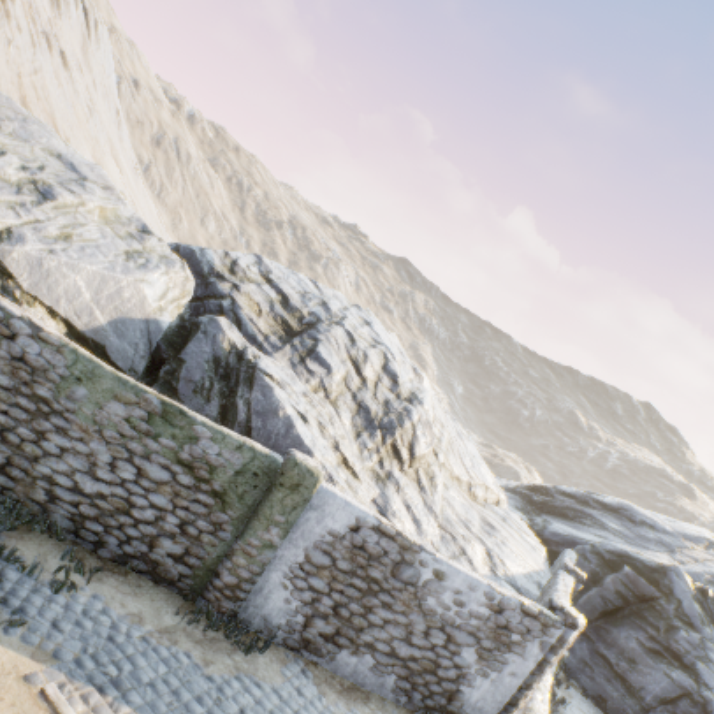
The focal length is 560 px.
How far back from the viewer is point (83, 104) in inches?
1818

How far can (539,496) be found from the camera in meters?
29.9

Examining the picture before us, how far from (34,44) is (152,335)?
116 feet

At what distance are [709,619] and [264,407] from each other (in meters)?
16.5

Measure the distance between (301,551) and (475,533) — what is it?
904cm

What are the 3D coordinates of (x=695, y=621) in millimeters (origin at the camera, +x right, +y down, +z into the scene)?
(10553, 8414, 17698)

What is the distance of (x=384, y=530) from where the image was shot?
968 cm

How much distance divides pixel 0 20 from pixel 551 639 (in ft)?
135

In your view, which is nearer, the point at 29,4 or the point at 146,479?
the point at 146,479

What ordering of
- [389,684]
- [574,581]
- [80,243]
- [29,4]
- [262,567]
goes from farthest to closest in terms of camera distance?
1. [29,4]
2. [574,581]
3. [80,243]
4. [389,684]
5. [262,567]

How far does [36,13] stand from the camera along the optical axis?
4039 cm

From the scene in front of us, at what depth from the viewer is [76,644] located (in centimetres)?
684

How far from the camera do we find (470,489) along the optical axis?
22546mm

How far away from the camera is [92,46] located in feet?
214

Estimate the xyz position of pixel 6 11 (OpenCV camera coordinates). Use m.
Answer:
(-20.91, -20.14, 34.54)

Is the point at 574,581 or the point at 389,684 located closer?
the point at 389,684

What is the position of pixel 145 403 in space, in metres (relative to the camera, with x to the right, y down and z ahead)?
(-3.45, 0.79, 8.83)

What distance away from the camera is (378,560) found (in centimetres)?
972

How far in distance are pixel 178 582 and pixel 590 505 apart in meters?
24.8

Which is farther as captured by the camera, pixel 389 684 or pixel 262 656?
pixel 389 684

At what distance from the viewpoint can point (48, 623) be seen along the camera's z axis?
22.6 ft

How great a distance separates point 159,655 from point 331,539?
3.36 metres

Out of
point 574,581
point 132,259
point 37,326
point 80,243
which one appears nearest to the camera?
point 37,326
